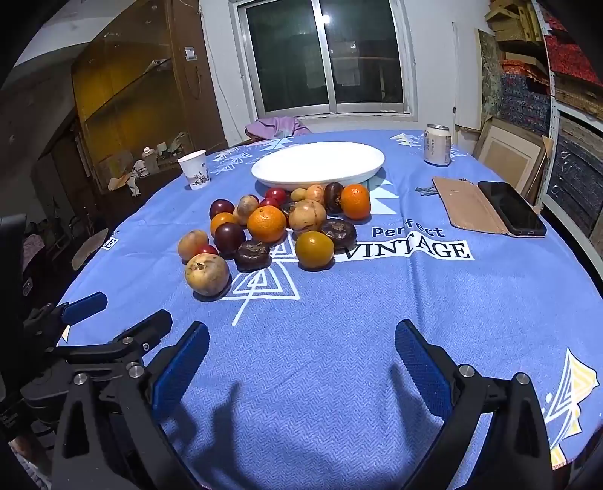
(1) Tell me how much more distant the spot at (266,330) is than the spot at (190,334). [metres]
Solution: 0.089 m
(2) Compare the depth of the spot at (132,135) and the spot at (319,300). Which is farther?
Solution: the spot at (132,135)
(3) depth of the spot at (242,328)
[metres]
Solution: 0.185 m
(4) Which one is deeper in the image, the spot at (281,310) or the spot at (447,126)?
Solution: the spot at (447,126)
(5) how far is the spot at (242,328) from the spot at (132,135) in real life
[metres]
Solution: 2.146 m
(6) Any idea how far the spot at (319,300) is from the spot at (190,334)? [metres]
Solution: 0.126 m
